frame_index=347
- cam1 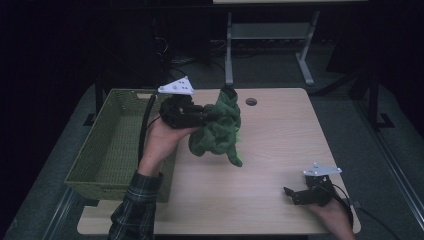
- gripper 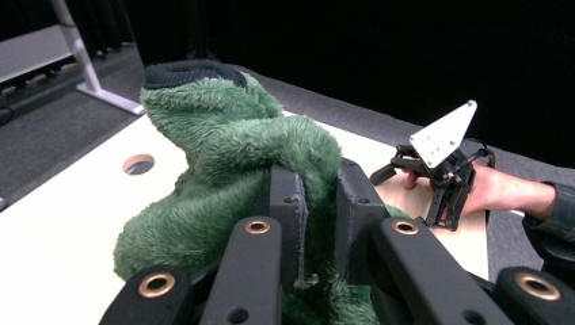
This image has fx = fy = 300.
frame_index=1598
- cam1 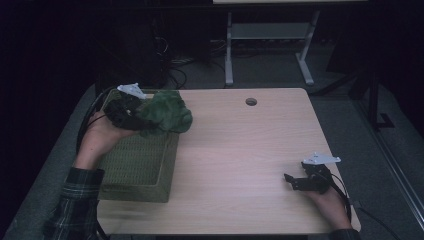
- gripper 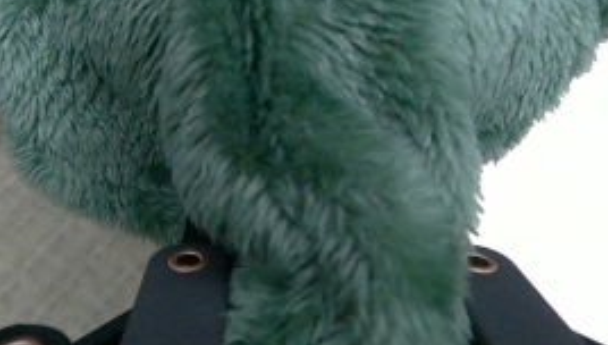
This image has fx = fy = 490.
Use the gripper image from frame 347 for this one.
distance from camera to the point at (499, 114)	1.17 m.
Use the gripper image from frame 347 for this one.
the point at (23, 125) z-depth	1.49 m.
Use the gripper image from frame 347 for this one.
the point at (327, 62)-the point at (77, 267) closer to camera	The point at (77, 267).
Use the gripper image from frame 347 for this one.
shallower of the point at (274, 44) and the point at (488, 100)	The point at (488, 100).
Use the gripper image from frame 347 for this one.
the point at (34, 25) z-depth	1.37 m.
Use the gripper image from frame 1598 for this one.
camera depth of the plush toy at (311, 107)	0.07 m.
